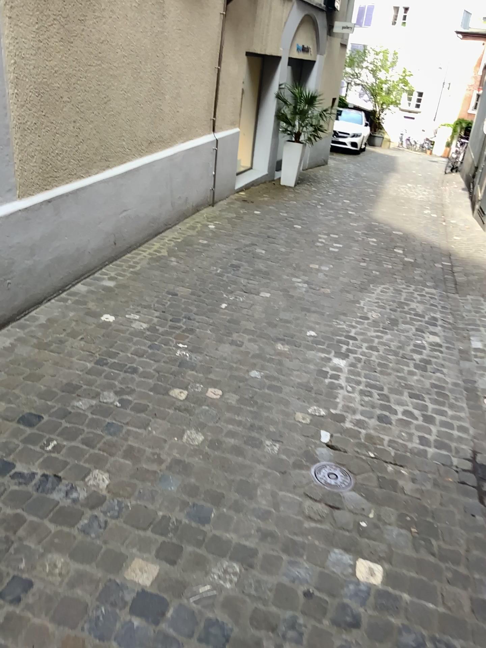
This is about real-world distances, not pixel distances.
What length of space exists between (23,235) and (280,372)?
167cm

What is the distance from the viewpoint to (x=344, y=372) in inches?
125

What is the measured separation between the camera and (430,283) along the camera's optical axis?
495 cm

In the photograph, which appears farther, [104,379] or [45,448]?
[104,379]

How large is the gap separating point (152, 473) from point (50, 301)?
5.72 feet

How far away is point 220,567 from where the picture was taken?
1.81 meters

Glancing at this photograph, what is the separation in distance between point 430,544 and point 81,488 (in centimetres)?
134

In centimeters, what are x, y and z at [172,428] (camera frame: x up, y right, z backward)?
(-51, -32, -247)

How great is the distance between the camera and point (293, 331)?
3607 mm

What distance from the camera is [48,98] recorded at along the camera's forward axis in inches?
121

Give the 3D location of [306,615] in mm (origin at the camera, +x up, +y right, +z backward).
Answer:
(-930, 200, -1676)

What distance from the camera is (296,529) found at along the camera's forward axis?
6.60ft

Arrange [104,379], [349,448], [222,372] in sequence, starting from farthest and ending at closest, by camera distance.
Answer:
1. [222,372]
2. [104,379]
3. [349,448]

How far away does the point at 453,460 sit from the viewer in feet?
8.30

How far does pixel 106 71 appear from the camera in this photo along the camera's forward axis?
367 cm

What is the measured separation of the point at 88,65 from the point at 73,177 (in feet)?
2.33

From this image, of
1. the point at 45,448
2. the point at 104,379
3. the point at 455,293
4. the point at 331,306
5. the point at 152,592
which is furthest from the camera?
the point at 455,293

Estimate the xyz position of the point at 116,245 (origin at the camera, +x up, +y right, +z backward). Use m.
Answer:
(0.57, -1.00, -4.30)

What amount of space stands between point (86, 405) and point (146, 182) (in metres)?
2.64

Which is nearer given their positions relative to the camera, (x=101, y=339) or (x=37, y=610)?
(x=37, y=610)

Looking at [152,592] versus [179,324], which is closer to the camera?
[152,592]

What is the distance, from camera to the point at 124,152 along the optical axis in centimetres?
414

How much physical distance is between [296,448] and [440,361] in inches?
58.2
